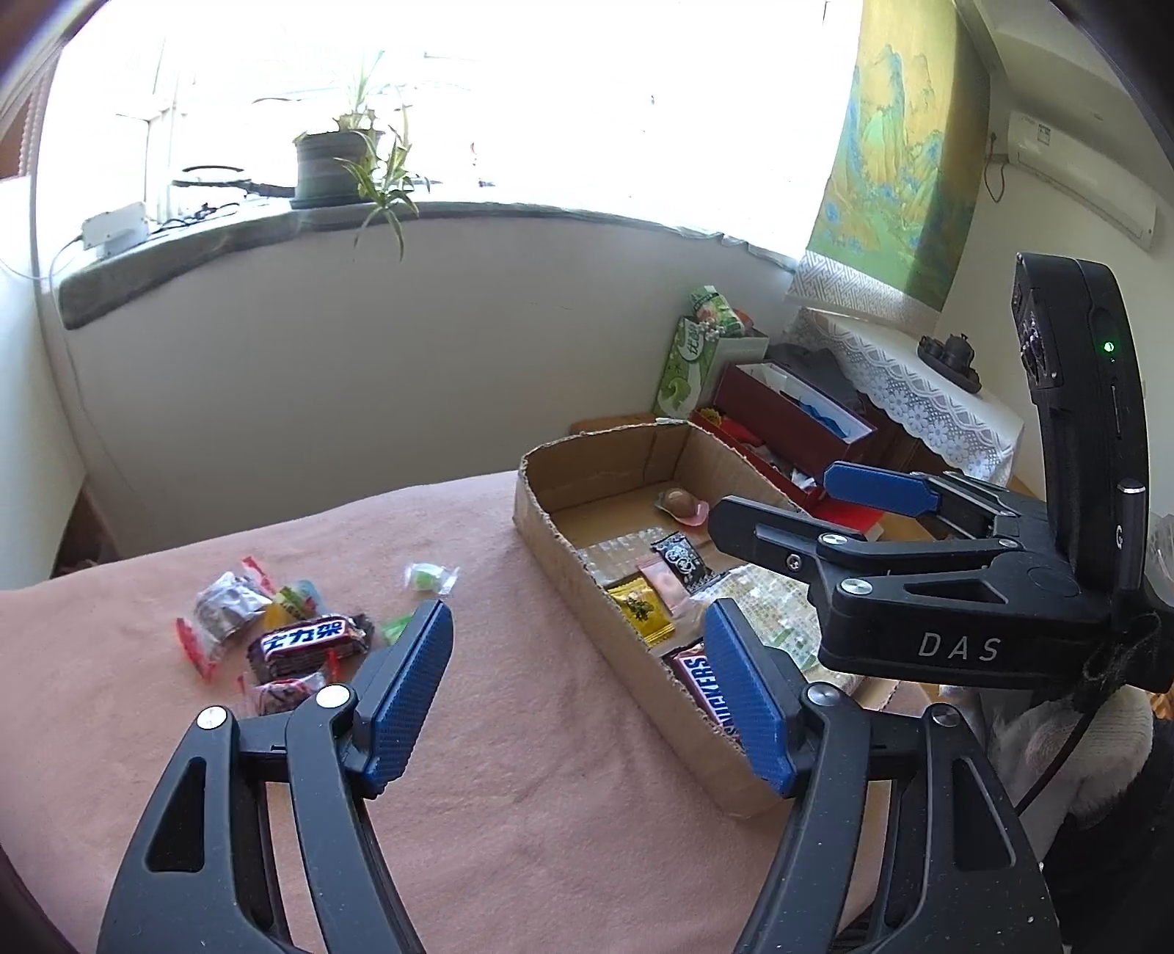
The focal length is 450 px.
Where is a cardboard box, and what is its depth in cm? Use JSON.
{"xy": [585, 488], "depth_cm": 35.3}
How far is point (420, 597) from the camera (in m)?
0.271
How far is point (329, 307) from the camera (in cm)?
53.9
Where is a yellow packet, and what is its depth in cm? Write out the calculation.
Pixel: (633, 594)
Edge pixels: (623, 581), (665, 638)
Size in the image = √((665 - 623)² + (638 - 581)²) = 71 px
Actual size ≈ 4.7 cm
Depth = focal length · actual size / size in the image = 450 · 4.7 / 71 = 29.8 cm
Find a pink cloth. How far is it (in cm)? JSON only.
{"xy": [544, 820], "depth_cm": 17.8}
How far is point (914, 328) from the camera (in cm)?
147.2
